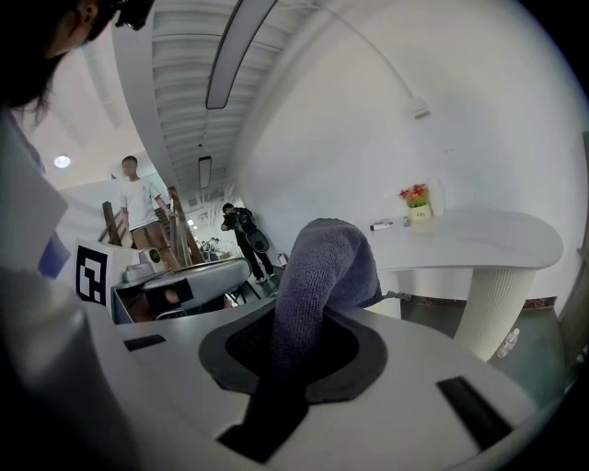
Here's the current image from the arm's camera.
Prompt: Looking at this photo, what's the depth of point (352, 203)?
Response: Somewhere near 40.8 inches.

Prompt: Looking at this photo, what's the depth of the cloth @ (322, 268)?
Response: Somewhere near 3.5 inches.

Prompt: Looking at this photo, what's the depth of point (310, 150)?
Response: Somewhere near 43.7 inches.

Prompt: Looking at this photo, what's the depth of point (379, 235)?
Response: Somewhere near 28.0 inches.

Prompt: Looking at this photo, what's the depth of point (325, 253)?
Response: Somewhere near 3.8 inches.

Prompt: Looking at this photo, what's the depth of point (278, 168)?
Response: Somewhere near 60.9 inches.

